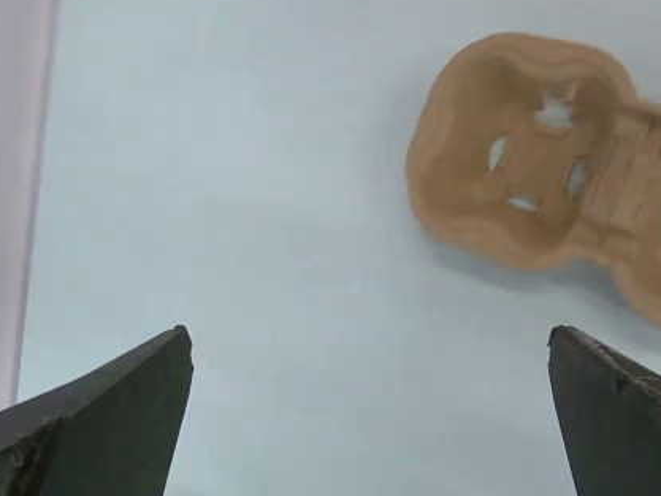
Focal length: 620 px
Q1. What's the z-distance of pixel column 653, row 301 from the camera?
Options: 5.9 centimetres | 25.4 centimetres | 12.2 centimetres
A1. 25.4 centimetres

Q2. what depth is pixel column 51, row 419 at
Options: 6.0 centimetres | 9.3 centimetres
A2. 9.3 centimetres

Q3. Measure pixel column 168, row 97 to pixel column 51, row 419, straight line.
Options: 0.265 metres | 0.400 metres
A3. 0.400 metres

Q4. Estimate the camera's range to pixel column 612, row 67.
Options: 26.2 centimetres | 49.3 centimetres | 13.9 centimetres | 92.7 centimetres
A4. 26.2 centimetres

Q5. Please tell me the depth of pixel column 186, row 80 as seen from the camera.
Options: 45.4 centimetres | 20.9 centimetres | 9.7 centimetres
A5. 45.4 centimetres

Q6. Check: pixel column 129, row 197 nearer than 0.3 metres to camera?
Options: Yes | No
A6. No

